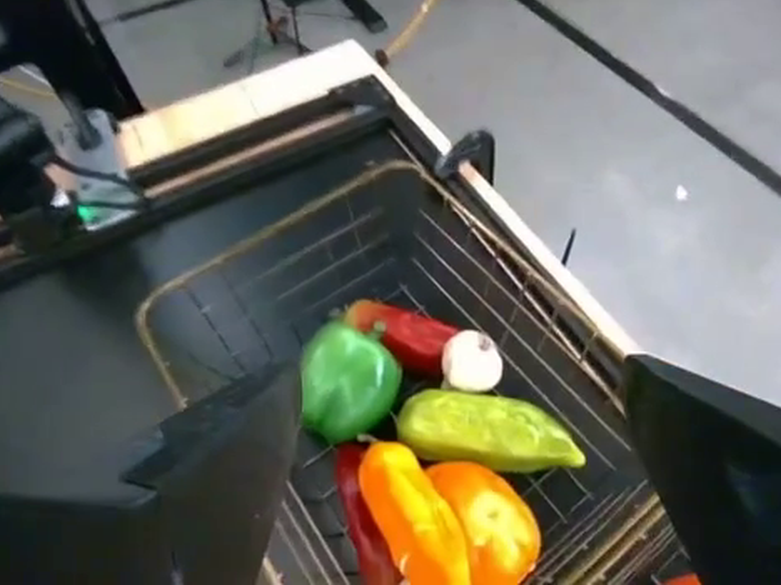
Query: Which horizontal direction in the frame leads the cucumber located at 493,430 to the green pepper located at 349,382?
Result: left
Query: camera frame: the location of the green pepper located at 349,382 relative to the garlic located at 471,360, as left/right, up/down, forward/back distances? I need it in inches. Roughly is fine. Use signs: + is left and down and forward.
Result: (+3, +0, -1)
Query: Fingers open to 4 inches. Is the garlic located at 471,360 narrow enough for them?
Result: yes
